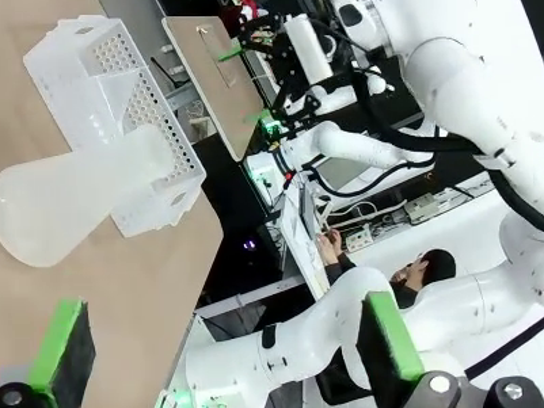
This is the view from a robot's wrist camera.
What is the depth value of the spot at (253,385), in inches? 32.5 inches
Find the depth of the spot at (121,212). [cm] 59.6 centimetres
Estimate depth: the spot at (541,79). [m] 4.190 metres
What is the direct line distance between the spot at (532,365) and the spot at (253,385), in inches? 104.0 inches
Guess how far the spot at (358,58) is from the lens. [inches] 23.0 inches
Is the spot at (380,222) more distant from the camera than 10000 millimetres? No
